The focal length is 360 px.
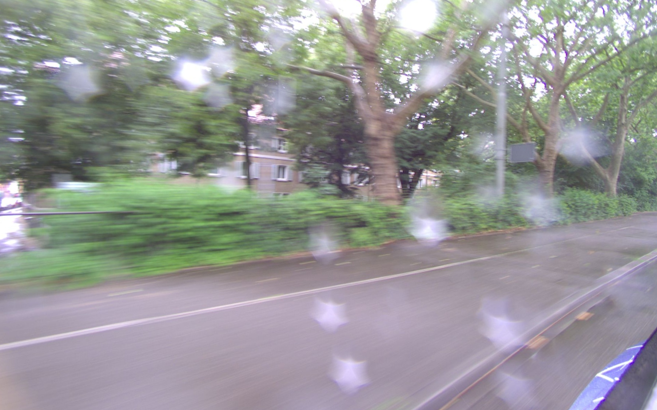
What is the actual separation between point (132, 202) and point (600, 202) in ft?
77.3

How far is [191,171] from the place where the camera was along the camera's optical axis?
24029mm

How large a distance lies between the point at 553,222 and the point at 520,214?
262 cm

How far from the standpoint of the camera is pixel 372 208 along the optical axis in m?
9.43

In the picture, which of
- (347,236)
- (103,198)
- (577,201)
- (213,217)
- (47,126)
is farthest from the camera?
(577,201)

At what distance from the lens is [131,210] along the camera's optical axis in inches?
230

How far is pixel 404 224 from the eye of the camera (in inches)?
397

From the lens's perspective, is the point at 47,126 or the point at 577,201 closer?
the point at 47,126

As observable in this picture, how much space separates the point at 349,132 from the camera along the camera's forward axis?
2641 cm

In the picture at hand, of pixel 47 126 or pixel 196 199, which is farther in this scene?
pixel 47 126

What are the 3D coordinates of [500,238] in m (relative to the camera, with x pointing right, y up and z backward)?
(5.46, -1.02, -11.64)

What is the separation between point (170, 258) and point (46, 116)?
9.82 m

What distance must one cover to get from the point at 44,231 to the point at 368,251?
6.35 metres

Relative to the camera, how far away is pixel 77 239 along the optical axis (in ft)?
18.0

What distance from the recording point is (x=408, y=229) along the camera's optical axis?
33.2 feet

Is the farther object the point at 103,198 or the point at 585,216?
the point at 585,216

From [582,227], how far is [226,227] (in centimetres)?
1488

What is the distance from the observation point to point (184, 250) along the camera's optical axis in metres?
6.40

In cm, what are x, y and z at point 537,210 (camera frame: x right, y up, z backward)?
(878, -21, -1540)

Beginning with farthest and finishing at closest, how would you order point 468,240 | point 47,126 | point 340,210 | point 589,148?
point 589,148, point 47,126, point 468,240, point 340,210

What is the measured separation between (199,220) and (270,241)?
60.5 inches

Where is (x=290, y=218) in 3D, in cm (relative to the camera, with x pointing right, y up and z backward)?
(-87, -30, -816)

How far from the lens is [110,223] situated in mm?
5807
